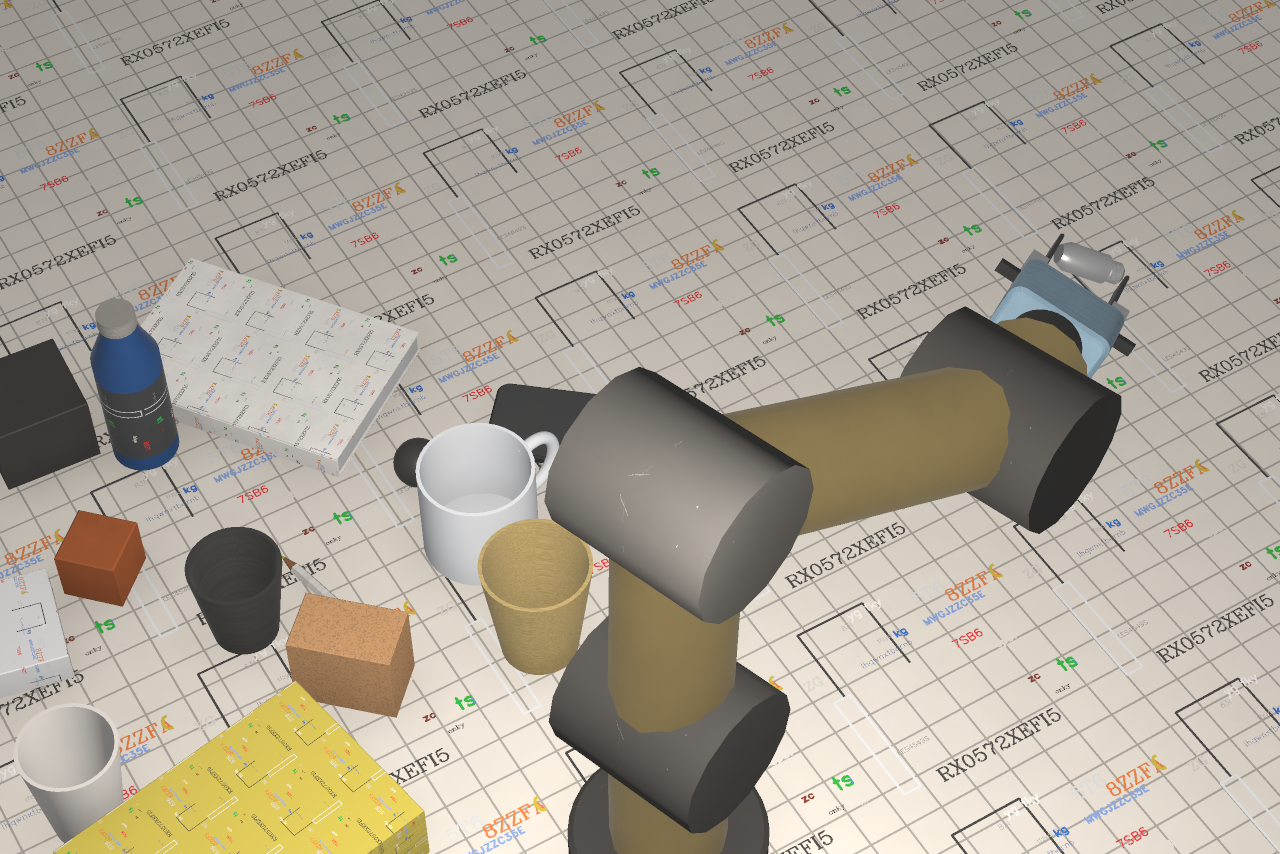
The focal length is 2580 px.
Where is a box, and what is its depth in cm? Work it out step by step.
Location: (351, 654)
Endpoints: (287, 642), (413, 667)
Apparent size = √((413 - 287)² + (667 - 642)²) = 128 px
Physical size ≈ 10.0 cm
Distance from the camera = focal length · physical size / apparent size = 2580 · 10.0 / 128 = 201.6 cm
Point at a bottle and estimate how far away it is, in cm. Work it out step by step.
Location: (132, 389)
Endpoints: (98, 391), (164, 376)
Apparent size = √((164 - 98)² + (391 - 376)²) = 68 px
Physical size ≈ 5.2 cm
Distance from the camera = focal length · physical size / apparent size = 2580 · 5.2 / 68 = 197.3 cm
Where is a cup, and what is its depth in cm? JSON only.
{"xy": [536, 580], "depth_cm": 195.6}
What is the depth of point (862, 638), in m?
1.967
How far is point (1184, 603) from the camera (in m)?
1.986
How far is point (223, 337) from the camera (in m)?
2.134
